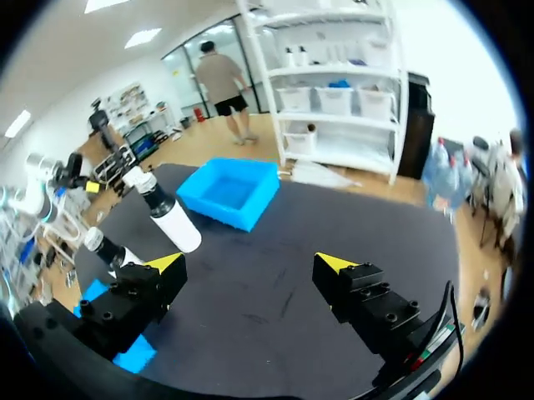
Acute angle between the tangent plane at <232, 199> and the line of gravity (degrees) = 89
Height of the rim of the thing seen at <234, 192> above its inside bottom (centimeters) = 7
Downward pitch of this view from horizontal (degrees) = 44
